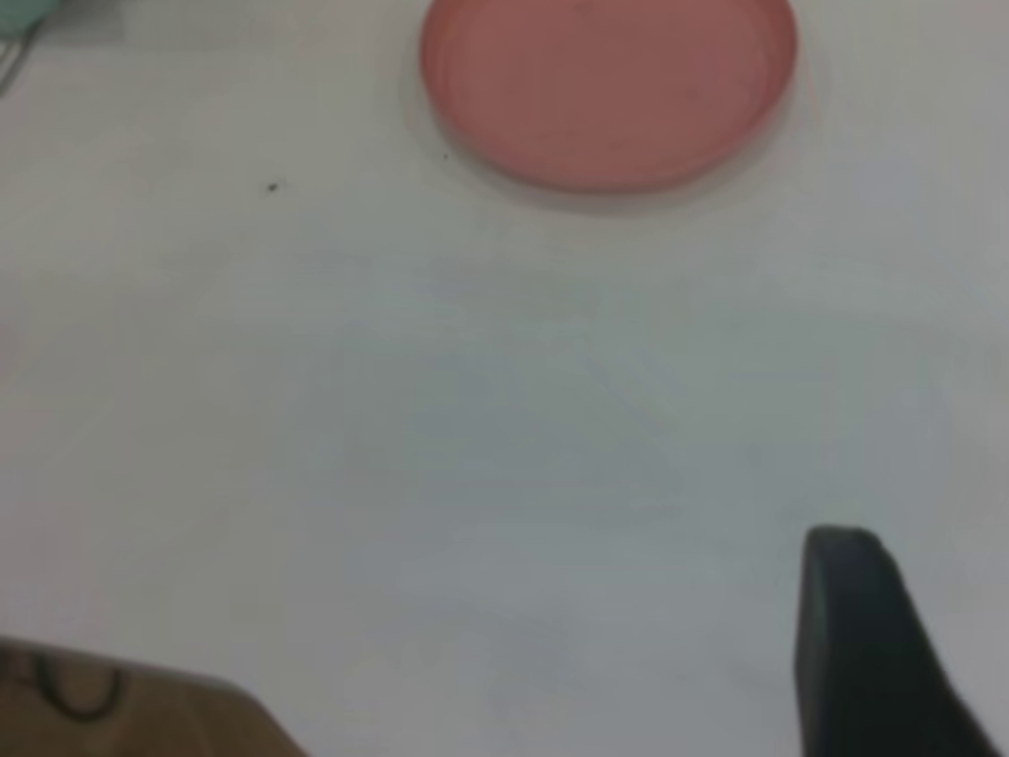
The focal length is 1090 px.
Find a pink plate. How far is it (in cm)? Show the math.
Position in the image: (606, 52)
Endpoints: (422, 53), (794, 53)
Size in the image = 794 - 422 = 372 px
True size ≈ 20.0 cm
Distance = focal length * true size / size in the image = 1090 * 20.0 / 372 = 58.6 cm
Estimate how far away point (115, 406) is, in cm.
49.8
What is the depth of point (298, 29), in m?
0.627
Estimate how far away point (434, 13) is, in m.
0.608
